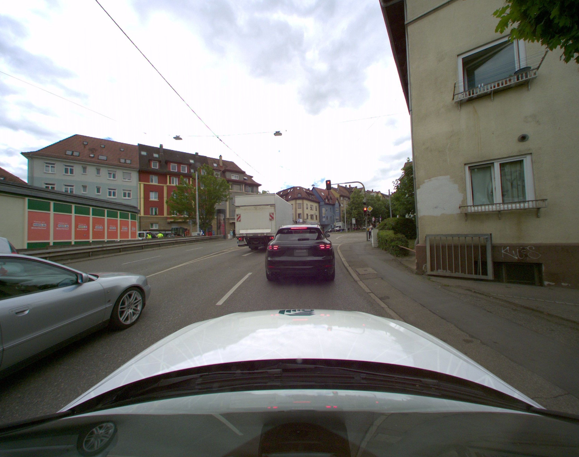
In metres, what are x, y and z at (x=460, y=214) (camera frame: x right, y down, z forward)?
(4.47, -0.33, 5.80)

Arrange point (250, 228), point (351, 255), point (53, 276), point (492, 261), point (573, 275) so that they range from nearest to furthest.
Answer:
point (53, 276) → point (573, 275) → point (492, 261) → point (351, 255) → point (250, 228)

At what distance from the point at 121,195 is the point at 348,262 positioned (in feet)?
158

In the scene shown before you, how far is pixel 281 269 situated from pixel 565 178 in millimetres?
6731

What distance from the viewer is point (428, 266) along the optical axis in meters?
6.03

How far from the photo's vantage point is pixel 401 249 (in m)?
8.55

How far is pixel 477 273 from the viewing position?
5502 mm

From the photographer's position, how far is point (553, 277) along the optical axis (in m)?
4.78

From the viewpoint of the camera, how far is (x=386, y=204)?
257ft

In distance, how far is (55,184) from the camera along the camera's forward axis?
36007 millimetres

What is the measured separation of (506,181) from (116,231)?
22.0 m

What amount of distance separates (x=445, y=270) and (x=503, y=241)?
144 cm

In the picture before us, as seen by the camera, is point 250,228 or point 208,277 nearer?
point 208,277

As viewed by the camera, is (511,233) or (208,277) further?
(208,277)

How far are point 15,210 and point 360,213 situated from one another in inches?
2452

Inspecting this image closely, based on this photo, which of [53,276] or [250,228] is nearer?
[53,276]

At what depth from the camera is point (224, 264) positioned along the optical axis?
906cm

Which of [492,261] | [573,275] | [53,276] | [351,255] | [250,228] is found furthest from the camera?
[250,228]

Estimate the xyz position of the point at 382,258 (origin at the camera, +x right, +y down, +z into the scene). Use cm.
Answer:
(364, 124, 881)

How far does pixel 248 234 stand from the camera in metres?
13.1

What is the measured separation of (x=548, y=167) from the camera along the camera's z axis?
4.93 m

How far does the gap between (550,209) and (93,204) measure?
2152cm

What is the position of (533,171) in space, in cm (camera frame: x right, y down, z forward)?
(560, -128, 506)
